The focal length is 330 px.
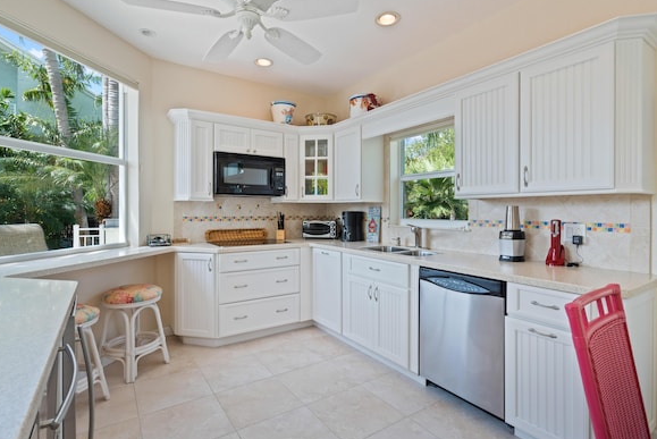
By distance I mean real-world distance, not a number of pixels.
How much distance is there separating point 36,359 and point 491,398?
2.08m

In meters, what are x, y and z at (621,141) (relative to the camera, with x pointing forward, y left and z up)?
(1.67, -1.47, 0.39)

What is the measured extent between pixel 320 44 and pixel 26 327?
2814 millimetres

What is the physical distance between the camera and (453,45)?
9.09ft

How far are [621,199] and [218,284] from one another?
9.62ft

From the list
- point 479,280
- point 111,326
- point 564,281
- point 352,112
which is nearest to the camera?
point 564,281

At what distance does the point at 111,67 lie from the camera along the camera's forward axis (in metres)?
2.72

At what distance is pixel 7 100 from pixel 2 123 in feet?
0.50

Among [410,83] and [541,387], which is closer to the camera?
[541,387]

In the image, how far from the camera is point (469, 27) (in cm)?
263

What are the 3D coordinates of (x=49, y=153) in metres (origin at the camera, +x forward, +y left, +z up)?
(2.34, 1.97, 0.47)

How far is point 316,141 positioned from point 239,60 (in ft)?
3.64

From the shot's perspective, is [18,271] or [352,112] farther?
[352,112]

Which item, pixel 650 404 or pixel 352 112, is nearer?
pixel 650 404

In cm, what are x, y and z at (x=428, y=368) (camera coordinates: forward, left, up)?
(228, -68, -101)

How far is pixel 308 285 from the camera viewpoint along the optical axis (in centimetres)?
343

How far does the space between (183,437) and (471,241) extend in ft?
7.66

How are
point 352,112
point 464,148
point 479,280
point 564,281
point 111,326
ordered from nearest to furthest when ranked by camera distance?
point 564,281, point 479,280, point 464,148, point 111,326, point 352,112

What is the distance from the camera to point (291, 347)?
301 centimetres

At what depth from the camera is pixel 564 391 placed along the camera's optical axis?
5.24 ft

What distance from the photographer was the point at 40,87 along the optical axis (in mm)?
2294

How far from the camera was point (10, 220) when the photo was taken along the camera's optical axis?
2132mm

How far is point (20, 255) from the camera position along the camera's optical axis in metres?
2.21
